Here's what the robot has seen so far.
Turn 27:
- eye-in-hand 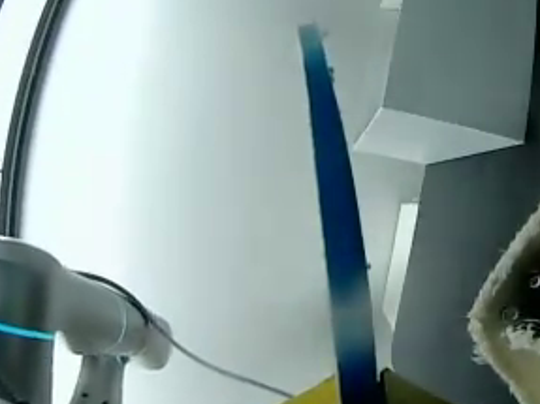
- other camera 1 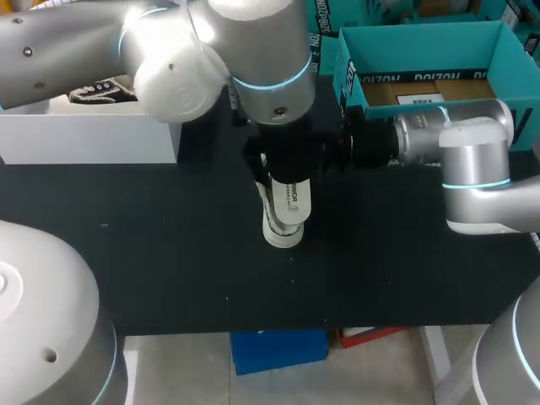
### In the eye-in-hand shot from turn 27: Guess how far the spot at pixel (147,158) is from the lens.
~170 centimetres

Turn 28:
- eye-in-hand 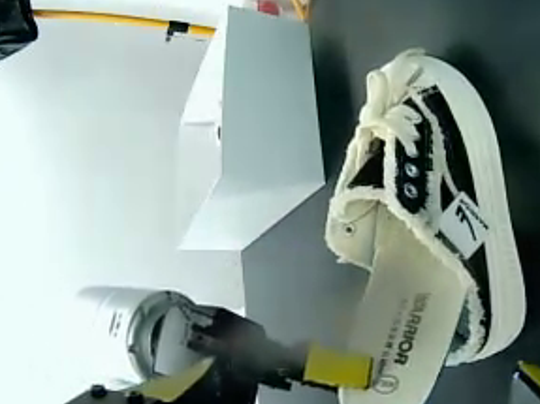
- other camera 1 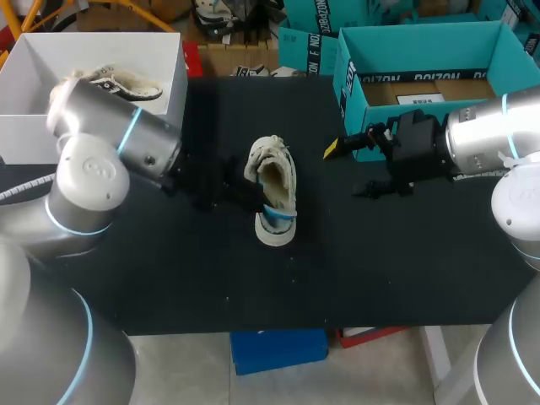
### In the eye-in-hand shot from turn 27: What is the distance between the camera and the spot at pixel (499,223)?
~34 centimetres

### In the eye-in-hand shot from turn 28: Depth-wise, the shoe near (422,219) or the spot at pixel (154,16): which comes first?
the shoe near (422,219)

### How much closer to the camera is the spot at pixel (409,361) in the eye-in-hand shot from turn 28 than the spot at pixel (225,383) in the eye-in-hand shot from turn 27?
142 centimetres

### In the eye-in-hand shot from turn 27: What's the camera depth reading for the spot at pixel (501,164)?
~36 centimetres

